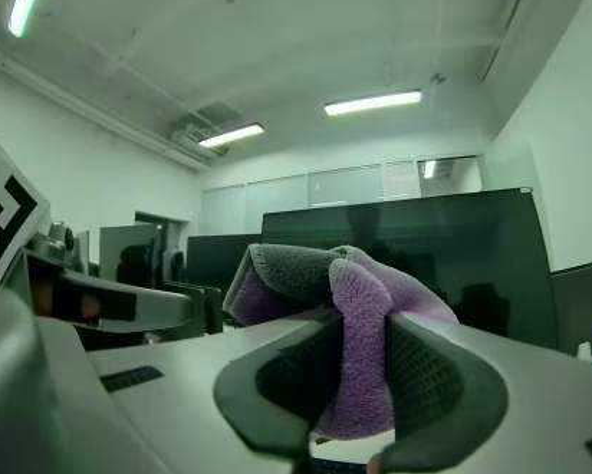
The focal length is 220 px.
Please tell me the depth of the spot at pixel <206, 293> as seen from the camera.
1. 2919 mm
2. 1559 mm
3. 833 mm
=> 3
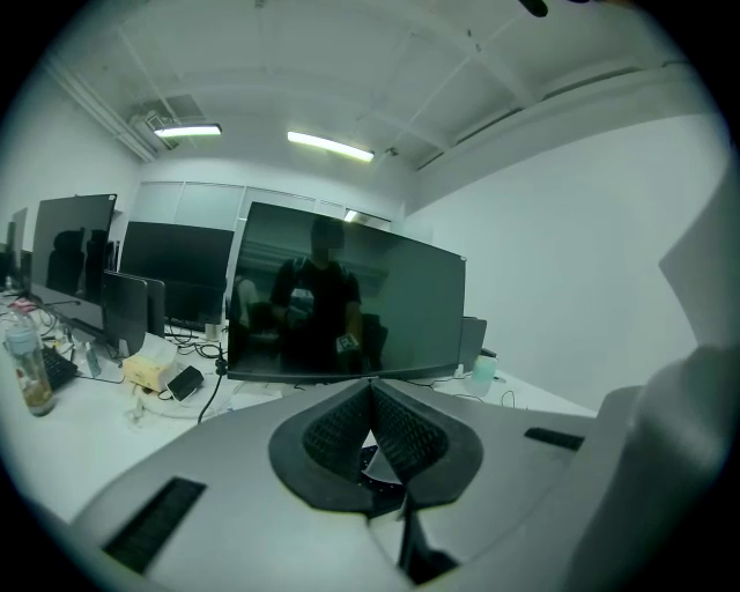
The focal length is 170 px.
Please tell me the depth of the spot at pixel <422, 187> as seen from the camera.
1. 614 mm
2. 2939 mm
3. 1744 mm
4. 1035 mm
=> 2
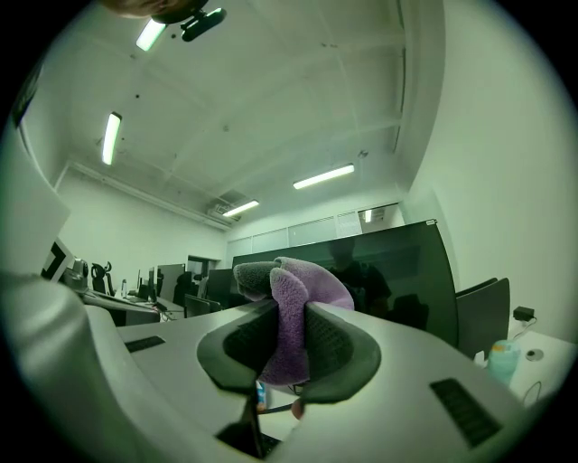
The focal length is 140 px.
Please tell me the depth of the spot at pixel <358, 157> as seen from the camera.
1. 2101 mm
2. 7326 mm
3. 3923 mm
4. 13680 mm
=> 1
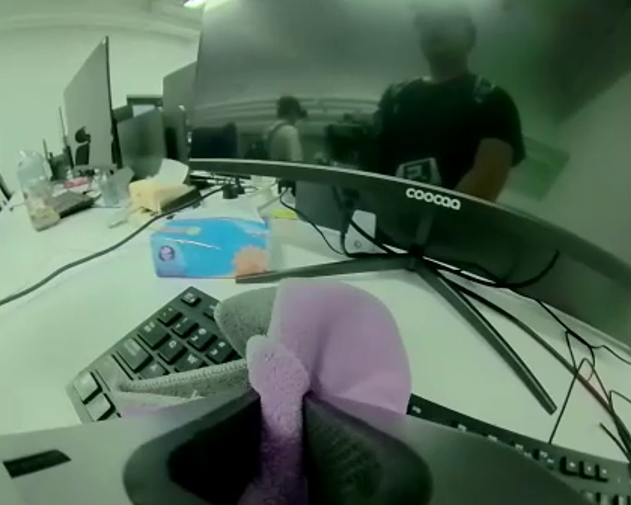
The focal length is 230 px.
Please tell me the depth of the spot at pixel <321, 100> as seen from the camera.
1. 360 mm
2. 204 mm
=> 2
